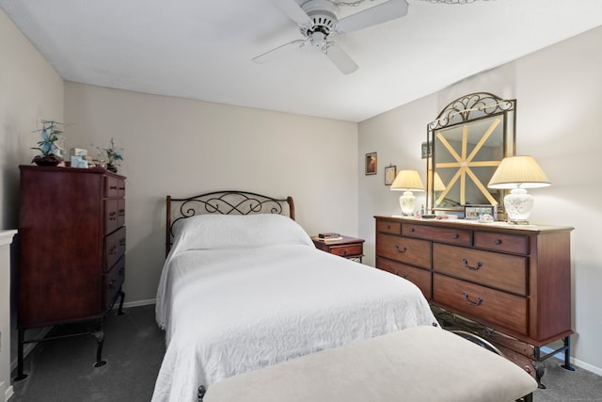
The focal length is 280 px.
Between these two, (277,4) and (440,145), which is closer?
(277,4)

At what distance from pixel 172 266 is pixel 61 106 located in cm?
207

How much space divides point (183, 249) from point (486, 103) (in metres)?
3.15

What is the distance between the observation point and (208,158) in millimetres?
3469

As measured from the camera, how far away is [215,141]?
3.50 metres

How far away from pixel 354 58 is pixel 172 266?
232 centimetres

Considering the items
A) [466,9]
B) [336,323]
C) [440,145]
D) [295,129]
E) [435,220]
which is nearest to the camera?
[336,323]

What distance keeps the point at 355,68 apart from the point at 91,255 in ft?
7.73

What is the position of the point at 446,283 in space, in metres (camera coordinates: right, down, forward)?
(1.26, 0.72, 2.45)

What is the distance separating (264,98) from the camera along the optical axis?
336 centimetres

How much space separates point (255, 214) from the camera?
3652 mm

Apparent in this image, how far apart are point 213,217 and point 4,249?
62.3 inches

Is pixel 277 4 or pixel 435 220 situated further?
pixel 435 220

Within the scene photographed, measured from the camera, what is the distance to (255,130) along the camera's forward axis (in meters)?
3.71

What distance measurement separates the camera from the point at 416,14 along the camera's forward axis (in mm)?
1837

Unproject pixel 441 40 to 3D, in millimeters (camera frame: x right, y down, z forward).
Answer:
(1047, -1197, 2111)

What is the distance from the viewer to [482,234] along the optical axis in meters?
2.19

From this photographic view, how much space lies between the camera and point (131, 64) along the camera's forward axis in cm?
253

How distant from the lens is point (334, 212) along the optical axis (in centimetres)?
425

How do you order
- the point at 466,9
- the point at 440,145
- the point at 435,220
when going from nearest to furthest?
the point at 466,9
the point at 435,220
the point at 440,145

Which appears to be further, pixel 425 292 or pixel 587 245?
pixel 425 292

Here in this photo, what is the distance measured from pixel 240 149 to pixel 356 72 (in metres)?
1.70

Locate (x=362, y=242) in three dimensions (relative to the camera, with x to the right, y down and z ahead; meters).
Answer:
(0.79, 0.53, 3.65)
